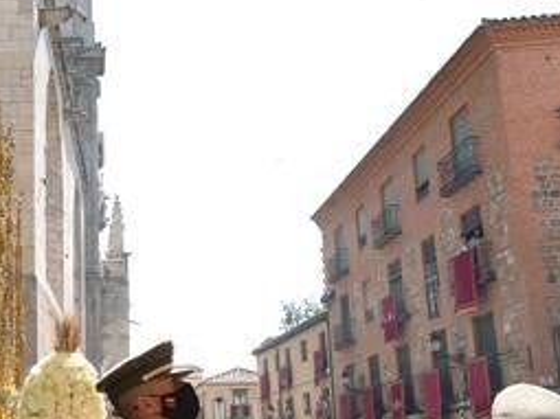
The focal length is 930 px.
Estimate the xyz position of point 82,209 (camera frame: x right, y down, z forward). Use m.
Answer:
(-5.81, -0.01, 26.81)

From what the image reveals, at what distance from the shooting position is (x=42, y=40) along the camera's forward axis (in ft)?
54.0

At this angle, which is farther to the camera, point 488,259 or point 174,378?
point 488,259

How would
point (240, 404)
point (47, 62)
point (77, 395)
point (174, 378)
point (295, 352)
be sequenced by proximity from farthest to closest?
point (240, 404)
point (295, 352)
point (47, 62)
point (77, 395)
point (174, 378)

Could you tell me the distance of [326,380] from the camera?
42.4 m

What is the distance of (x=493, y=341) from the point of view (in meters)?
25.4

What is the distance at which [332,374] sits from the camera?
40.5 meters

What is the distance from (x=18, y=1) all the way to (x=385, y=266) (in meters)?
21.3

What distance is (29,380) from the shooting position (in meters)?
4.78

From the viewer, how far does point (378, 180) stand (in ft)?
114

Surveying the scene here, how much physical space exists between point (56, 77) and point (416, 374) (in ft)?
55.3

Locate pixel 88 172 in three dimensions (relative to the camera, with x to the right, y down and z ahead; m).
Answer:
(-6.31, -1.25, 30.18)

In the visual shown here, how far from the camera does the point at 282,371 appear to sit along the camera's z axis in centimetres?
4982

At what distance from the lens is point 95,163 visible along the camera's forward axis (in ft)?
105

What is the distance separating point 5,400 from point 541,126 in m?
21.4

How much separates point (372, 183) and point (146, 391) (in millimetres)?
32382

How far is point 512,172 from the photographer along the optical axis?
24.6 meters

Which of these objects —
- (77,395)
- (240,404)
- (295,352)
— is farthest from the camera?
(240,404)

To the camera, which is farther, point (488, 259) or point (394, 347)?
point (394, 347)

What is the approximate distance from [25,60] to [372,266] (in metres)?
22.6

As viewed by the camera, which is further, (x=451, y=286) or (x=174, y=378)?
(x=451, y=286)

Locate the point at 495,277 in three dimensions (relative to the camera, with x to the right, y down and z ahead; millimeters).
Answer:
(5503, 1791, 25225)

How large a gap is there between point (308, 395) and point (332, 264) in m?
8.41
